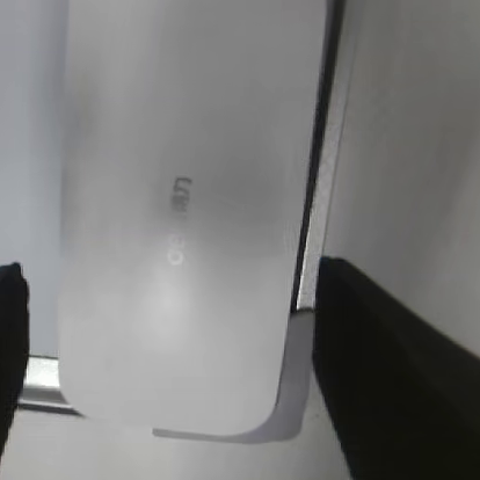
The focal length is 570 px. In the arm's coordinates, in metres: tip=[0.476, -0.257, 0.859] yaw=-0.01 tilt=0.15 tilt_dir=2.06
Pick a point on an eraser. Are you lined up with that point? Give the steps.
Eraser: pixel (189, 180)
Spot straight below the gripper: (174, 242)
Offset right in the image ≈ 0.004 m
Offset up in the image ≈ 0.017 m
Image right, in the arm's axes = (cos(yaw), sin(yaw)) = (cos(-0.01), sin(-0.01)) = (1.000, -0.010)
Image up, in the arm's axes = (-sin(yaw), cos(yaw)) = (0.010, 1.000)
Move = offset right × image right + offset up × image up = 0.004 × (1.000, -0.010) + 0.017 × (0.010, 1.000) = (0.004, 0.017) m
Target = tip + move = (0.476, -0.257) + (0.004, 0.017) = (0.480, -0.240) m
Distance to move = √(0.004² + 0.017²) = 0.017 m
Lined up (within 0.02 m)? 0.017 < 0.02, so yes
